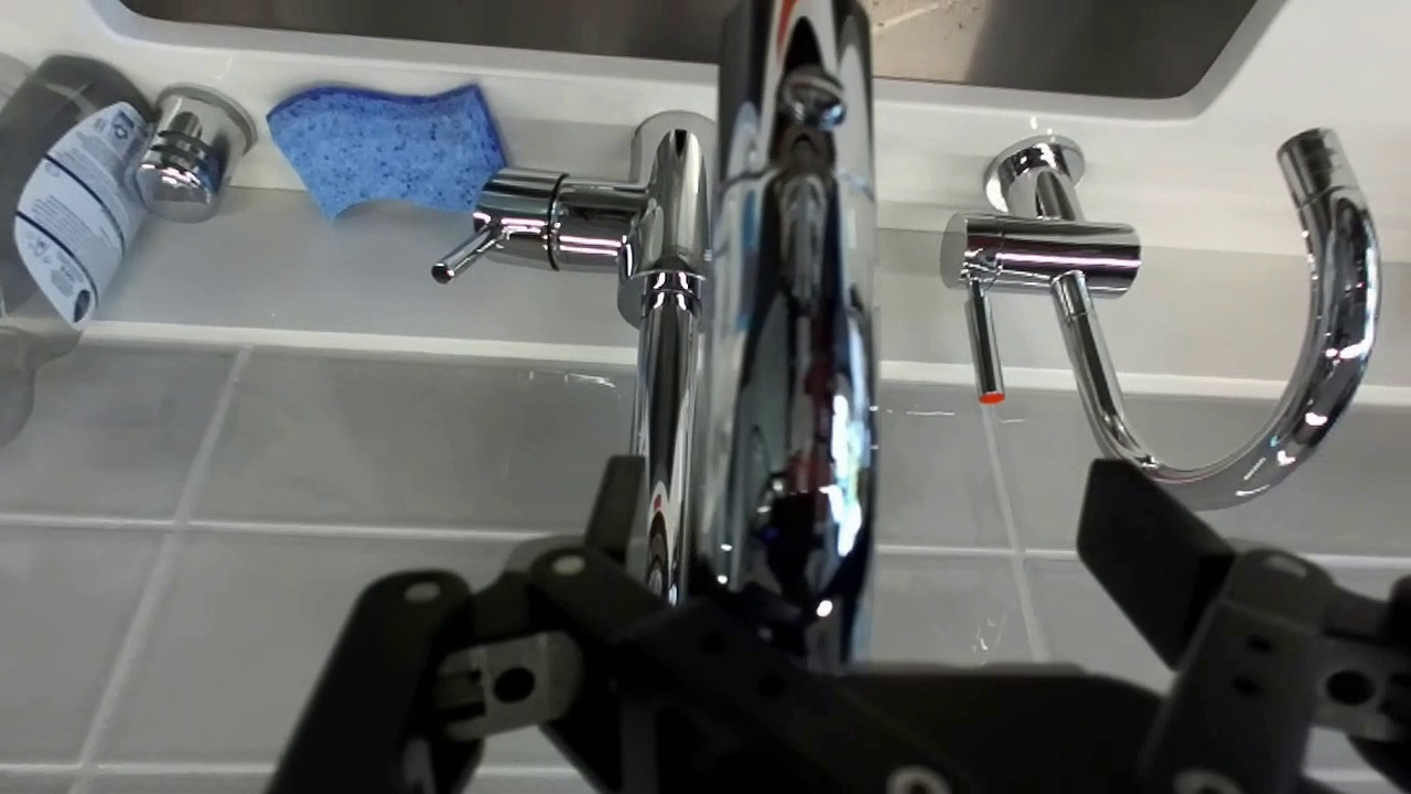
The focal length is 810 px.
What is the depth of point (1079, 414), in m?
0.45
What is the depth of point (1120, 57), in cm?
45.5
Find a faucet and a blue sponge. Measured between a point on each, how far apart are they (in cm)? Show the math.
Faucet: pixel (1036, 249), depth ≈ 40.9 cm
Blue sponge: pixel (375, 145), depth ≈ 41.3 cm
Difference in the image plane ≈ 34.0 cm
Depth difference = 41.3 - 40.9 = 0.4 cm
Distance = sqrt(difference in the image plane^2 + depth difference^2) = sqrt(34.0^2 + 0.4^2) = 34.0 cm
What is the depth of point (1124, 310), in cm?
47.7
